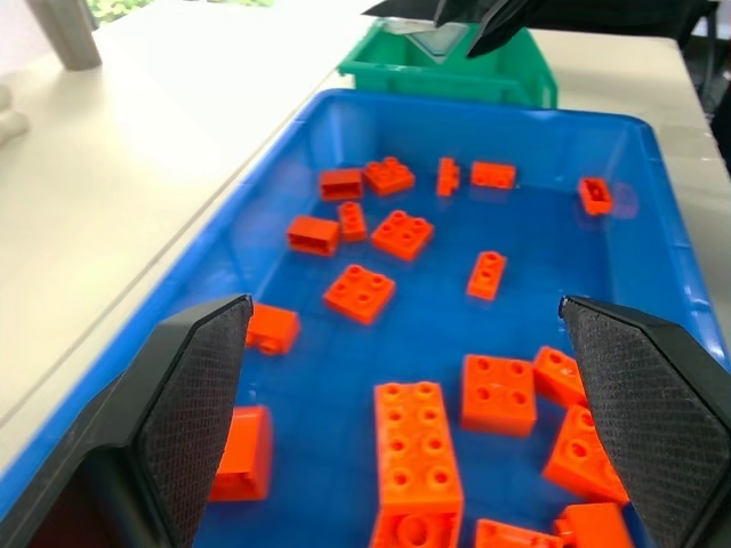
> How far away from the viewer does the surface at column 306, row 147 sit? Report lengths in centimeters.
30.6 cm
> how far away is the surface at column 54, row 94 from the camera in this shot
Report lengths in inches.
19.9 in
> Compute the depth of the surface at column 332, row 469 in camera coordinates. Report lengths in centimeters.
19.1 cm
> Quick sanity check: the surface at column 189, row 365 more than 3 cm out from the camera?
Yes
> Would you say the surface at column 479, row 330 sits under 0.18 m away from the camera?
No
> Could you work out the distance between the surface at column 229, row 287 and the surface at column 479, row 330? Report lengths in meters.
0.133 m
